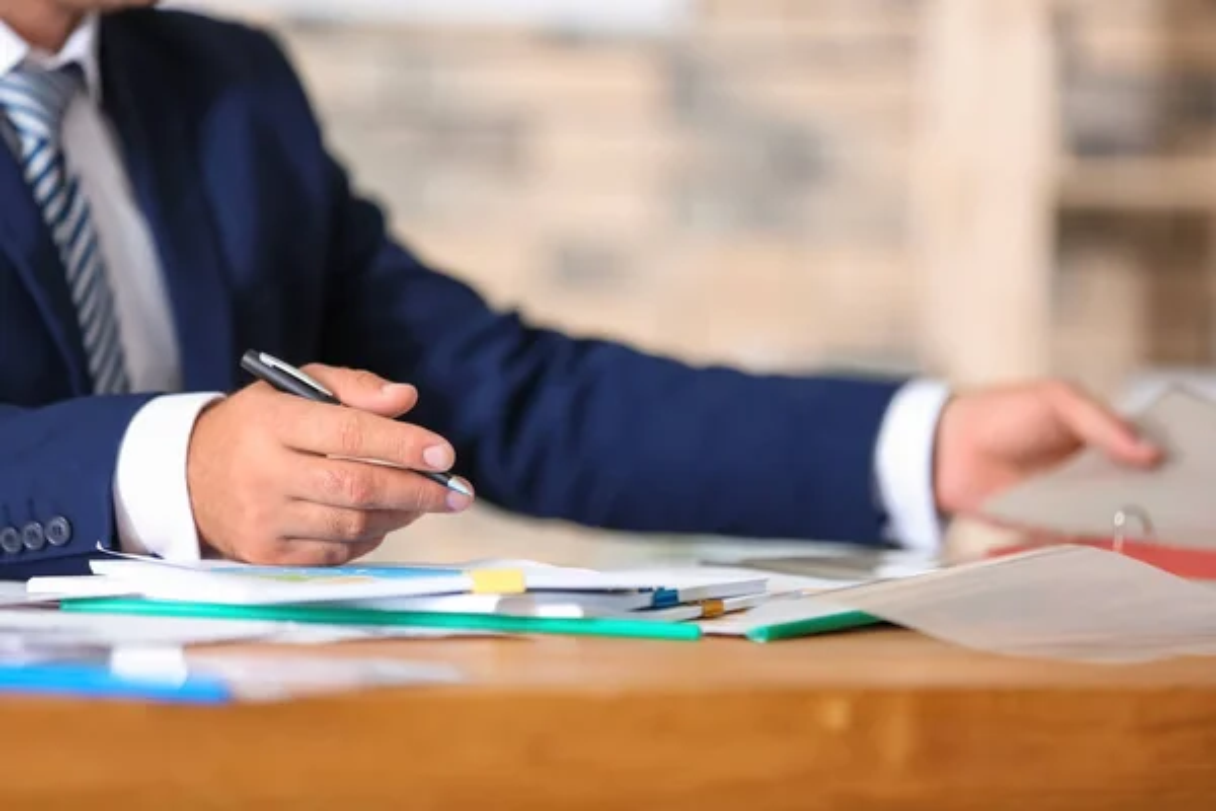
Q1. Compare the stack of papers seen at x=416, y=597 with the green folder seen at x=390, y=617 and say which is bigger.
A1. The stack of papers

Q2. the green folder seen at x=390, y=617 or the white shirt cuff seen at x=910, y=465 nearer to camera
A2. The green folder

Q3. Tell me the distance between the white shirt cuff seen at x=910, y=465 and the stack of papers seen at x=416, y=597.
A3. 0.71 meters

